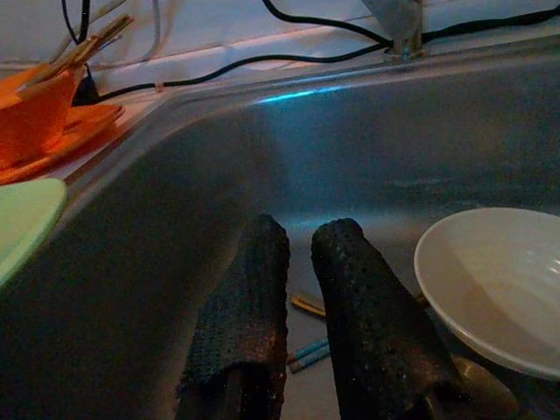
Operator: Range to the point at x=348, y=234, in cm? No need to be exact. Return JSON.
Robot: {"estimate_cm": 9}
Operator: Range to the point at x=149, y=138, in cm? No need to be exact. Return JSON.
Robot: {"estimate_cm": 33}
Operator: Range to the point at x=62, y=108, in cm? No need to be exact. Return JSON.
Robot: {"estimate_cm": 31}
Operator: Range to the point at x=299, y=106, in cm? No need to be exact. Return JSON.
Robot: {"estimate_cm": 35}
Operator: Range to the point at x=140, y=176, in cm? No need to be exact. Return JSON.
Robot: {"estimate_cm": 29}
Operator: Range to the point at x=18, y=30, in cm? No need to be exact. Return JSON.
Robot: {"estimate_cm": 45}
